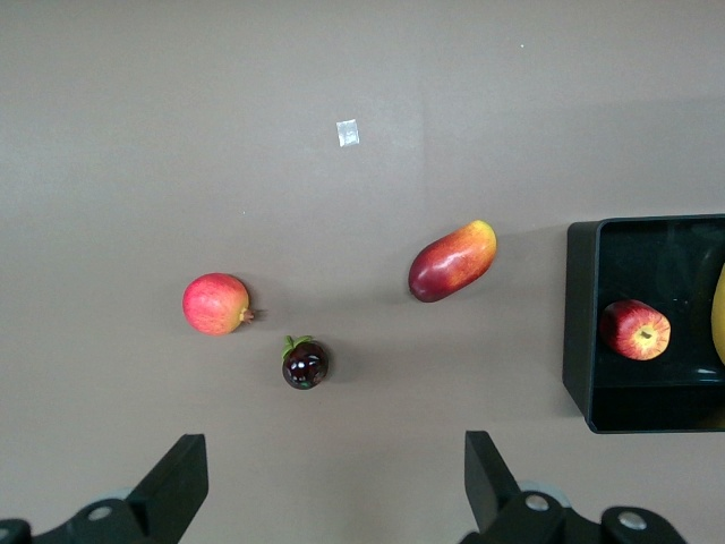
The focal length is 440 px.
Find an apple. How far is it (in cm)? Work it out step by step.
Position in the image: (632, 328)
Endpoints: (622, 355), (646, 305)
Size in the image = √((646 − 622)² + (355 − 305)²) = 55 px
True size ≈ 6.4 cm
Depth = focal length × true size ÷ size in the image = 440 × 6.4 ÷ 55 = 51.2 cm
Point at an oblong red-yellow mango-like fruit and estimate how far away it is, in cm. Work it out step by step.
Position in the image: (457, 260)
Endpoints: (409, 286), (495, 238)
Size in the image = √((495 − 409)² + (286 − 238)²) = 98 px
True size ≈ 11.6 cm
Depth = focal length × true size ÷ size in the image = 440 × 11.6 ÷ 98 = 52.1 cm
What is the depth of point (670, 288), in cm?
55.4
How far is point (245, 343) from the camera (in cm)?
59.6
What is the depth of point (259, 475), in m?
0.63
